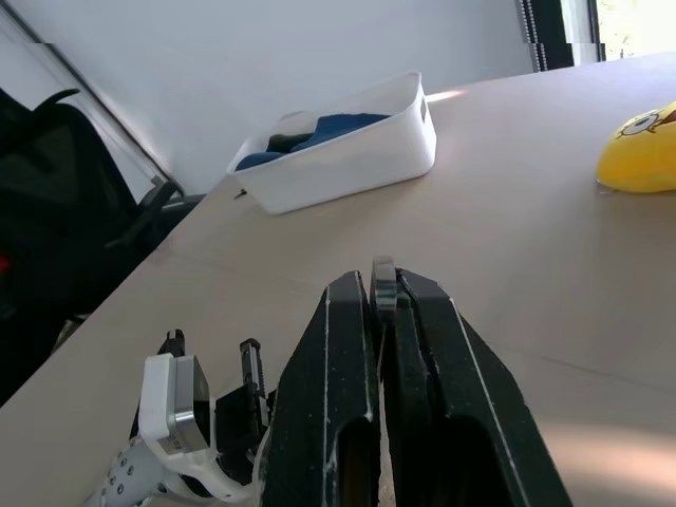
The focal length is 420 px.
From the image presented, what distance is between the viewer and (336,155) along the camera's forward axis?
0.47 metres

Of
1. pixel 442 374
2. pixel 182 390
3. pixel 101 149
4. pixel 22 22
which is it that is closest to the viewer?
pixel 442 374

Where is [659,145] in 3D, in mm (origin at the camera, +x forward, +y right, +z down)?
(298, 235, -77)

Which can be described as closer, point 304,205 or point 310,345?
point 310,345

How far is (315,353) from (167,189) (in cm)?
103.0

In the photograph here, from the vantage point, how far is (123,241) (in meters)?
0.89

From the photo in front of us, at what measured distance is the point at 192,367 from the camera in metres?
0.22

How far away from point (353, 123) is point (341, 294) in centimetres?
45.5

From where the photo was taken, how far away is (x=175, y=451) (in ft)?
0.67

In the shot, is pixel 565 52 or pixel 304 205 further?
pixel 565 52

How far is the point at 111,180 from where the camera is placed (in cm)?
100.3

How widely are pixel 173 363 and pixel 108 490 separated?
0.364 feet

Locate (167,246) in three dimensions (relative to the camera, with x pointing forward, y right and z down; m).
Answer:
(0.710, -0.282, -0.010)

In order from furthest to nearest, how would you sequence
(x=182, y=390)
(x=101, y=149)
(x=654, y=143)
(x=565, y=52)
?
(x=101, y=149) → (x=565, y=52) → (x=654, y=143) → (x=182, y=390)

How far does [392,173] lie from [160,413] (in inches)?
14.10

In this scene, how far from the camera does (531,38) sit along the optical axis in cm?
67.1

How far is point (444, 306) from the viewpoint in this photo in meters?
0.07

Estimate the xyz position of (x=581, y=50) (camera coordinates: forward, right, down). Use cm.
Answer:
(67.9, 40.8, -33.2)

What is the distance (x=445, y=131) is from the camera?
0.52m

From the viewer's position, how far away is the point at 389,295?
0.07m

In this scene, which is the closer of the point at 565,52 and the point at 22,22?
the point at 565,52

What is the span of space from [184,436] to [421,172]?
364mm

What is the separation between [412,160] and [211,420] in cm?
33.7
